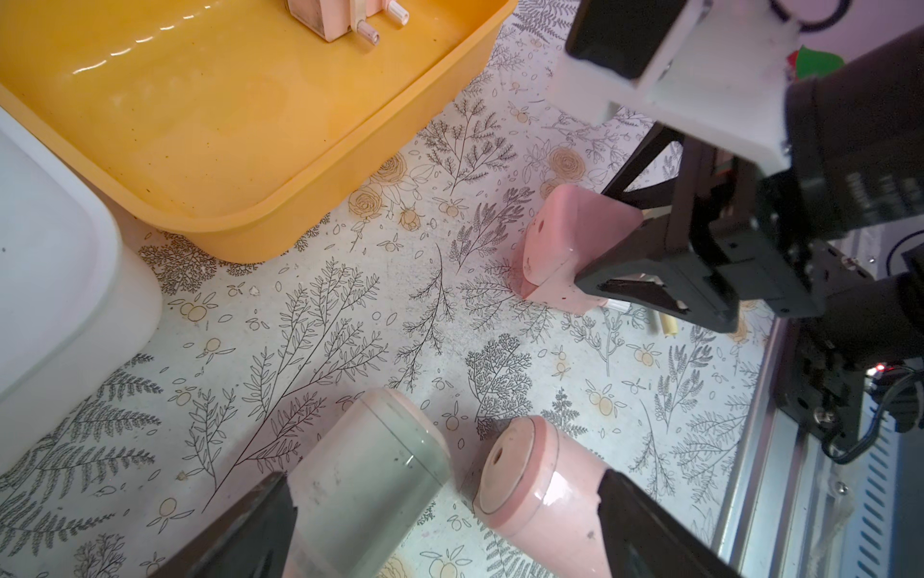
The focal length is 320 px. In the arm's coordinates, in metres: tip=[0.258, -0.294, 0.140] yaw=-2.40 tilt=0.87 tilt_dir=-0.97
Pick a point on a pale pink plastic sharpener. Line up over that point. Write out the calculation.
Pale pink plastic sharpener: at (530, 480)
Where the gripper would land: (436, 468)
Error right in the picture ≈ 0.040 m
Error up in the picture ≈ -0.005 m
Picture right, in the arm's axes = (cos(yaw), sin(yaw)) = (cos(-2.40), sin(-2.40)) = (-0.737, -0.675)
Picture up, in the arm's axes = (-sin(yaw), cos(yaw)) = (0.675, -0.737)
Move = error right × picture right + error up × picture up = 0.040 × (-0.737, -0.675) + (-0.005) × (0.675, -0.737) = (-0.033, -0.023) m
Goal = tip + move = (0.258, -0.294) + (-0.033, -0.023) = (0.225, -0.317) m
Length of the move = √((-0.033)² + (-0.023)²) = 0.040 m
Lined up before moving (within 0.02 m)? 0.040 ≥ 0.02, so no
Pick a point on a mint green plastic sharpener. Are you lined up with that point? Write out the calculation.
Mint green plastic sharpener: at (369, 466)
Where the gripper would land: (436, 468)
Error right in the picture ≈ -0.027 m
Error up in the picture ≈ 0.002 m
Picture right, in the arm's axes = (cos(yaw), sin(yaw)) = (cos(-2.40), sin(-2.40)) = (-0.737, -0.675)
Picture up, in the arm's axes = (-sin(yaw), cos(yaw)) = (0.675, -0.737)
Move = error right × picture right + error up × picture up = -0.027 × (-0.737, -0.675) + 0.002 × (0.675, -0.737) = (0.021, 0.017) m
Goal = tip + move = (0.258, -0.294) + (0.021, 0.017) = (0.279, -0.277) m
Length of the move = √(0.021² + 0.017²) = 0.027 m
Lined up (within 0.02 m)? 0.027 ≥ 0.02, so no
